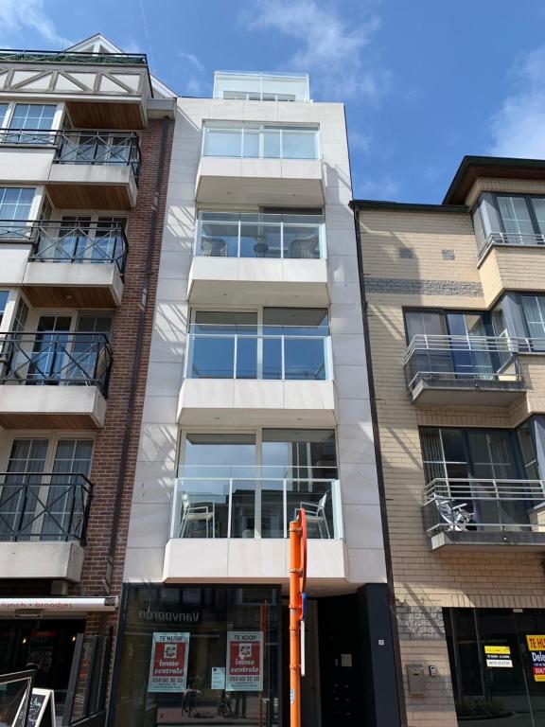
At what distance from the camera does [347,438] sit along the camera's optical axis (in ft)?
36.0

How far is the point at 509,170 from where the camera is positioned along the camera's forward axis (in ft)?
43.7

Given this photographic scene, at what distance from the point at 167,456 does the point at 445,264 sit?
26.3ft

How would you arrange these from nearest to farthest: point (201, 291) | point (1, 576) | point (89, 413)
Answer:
point (1, 576) < point (89, 413) < point (201, 291)

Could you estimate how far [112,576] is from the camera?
9570 mm

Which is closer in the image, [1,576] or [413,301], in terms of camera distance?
[1,576]

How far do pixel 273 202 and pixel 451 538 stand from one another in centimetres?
908

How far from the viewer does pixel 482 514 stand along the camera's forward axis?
10.3 m

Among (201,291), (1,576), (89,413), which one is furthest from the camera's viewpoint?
(201,291)

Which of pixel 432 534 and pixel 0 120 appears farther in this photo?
pixel 0 120

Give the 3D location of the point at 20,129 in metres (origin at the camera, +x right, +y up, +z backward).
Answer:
(-6.38, 5.93, -13.65)

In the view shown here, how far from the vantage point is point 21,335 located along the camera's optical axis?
11.6 m

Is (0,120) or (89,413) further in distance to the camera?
(0,120)

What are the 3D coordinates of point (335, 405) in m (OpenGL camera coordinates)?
(1.27, -0.85, -10.86)

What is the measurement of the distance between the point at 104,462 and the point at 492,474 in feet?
25.5

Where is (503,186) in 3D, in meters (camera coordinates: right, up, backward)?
(5.75, 4.39, -13.41)

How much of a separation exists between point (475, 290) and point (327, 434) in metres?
5.21

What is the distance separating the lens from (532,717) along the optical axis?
29.6 feet

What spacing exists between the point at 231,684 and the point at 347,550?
294cm

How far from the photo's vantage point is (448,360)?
1188 centimetres

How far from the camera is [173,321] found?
12086 mm

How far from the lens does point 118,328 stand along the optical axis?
1202cm

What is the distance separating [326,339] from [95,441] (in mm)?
5188
